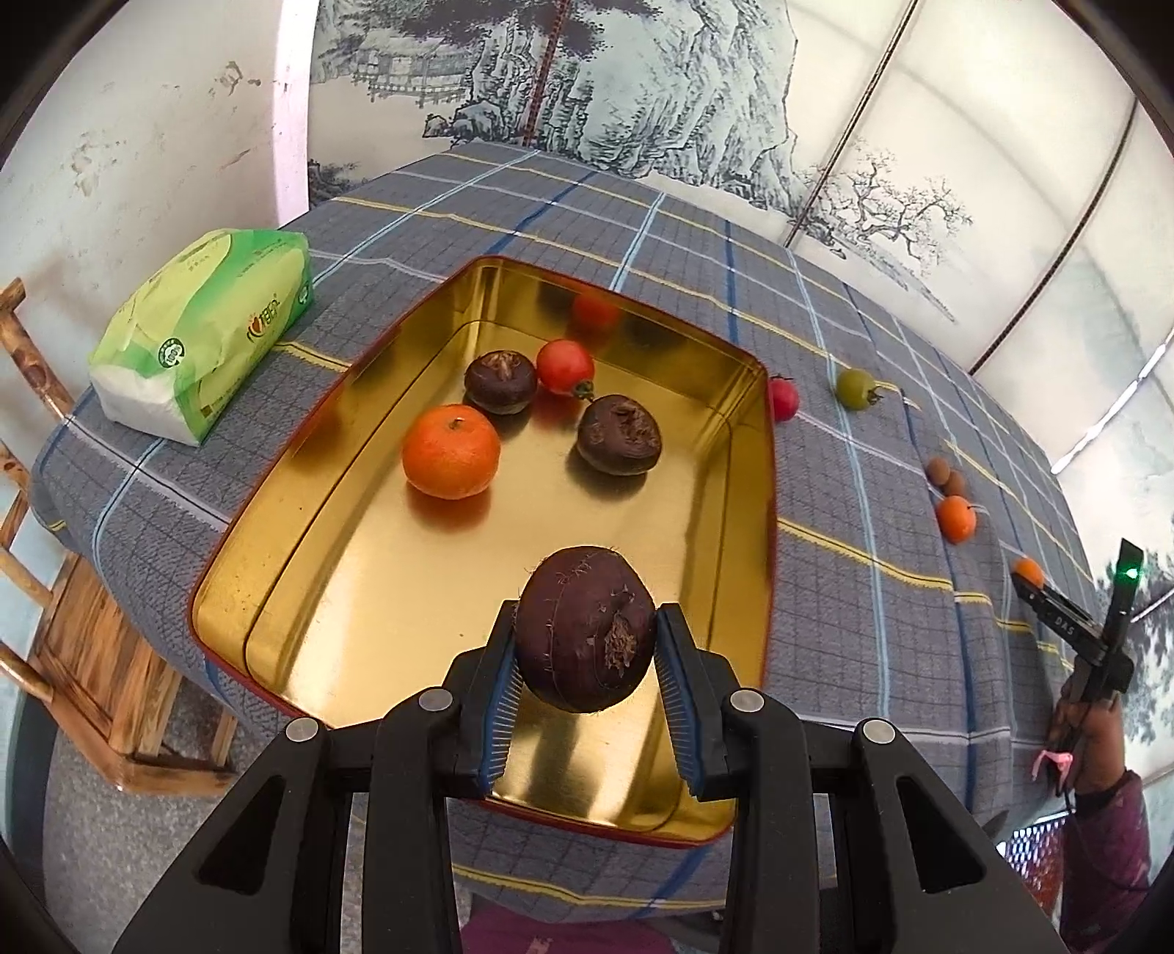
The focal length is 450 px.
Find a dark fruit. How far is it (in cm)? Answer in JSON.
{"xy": [585, 624], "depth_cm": 9.5}
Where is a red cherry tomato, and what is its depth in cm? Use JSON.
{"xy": [564, 365], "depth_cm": 22.1}
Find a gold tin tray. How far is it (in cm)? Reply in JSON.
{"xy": [344, 591], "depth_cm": 15.7}
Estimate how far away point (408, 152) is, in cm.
61.3
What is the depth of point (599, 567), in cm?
10.6
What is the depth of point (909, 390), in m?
0.418
